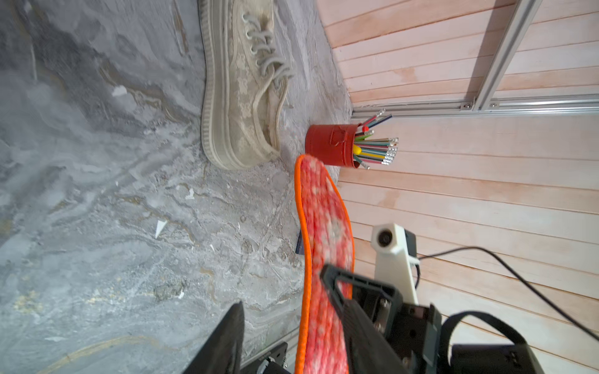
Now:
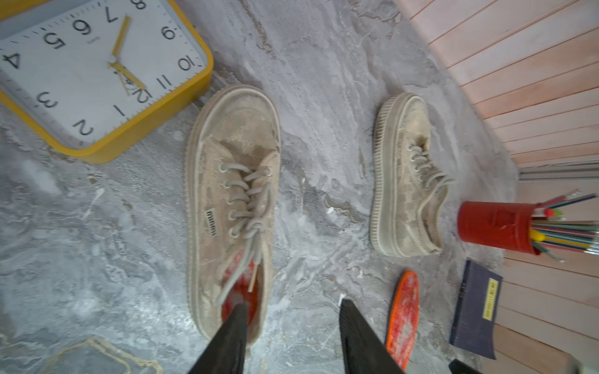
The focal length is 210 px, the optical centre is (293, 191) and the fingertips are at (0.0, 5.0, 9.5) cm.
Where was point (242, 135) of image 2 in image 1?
out of view
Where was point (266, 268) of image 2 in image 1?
out of view
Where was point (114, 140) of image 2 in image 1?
out of view
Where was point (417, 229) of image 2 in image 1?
[252, 128]
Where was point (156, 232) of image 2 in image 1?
out of view
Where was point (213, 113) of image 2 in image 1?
out of view
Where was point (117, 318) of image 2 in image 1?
out of view
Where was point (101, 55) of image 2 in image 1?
out of view
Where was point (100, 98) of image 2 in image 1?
out of view
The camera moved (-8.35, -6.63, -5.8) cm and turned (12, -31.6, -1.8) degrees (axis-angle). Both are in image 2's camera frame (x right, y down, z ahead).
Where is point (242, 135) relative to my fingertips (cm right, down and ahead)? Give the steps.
Match in image 1: out of view, so can't triangulate
Depth by eye ≈ 20.6 cm
Right of the camera ≈ -5.0 cm
Down from the camera ≈ -5.1 cm
From the fingertips = (right, down, depth) − fingertips = (-5.0, -5.1, 20.6) − (0.0, 5.0, 9.5) = (-5.0, -10.1, 11.1) cm
Between the fingers? no
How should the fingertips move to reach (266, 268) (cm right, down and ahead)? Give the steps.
Match in image 1: out of view, so can't triangulate
Depth by eye ≈ 18.4 cm
Right of the camera ≈ -2.4 cm
Down from the camera ≈ 6.4 cm
From the fingertips = (right, down, depth) − fingertips = (-2.4, 6.4, 18.4) − (0.0, 5.0, 9.5) = (-2.4, 1.4, 8.9) cm
Between the fingers? no
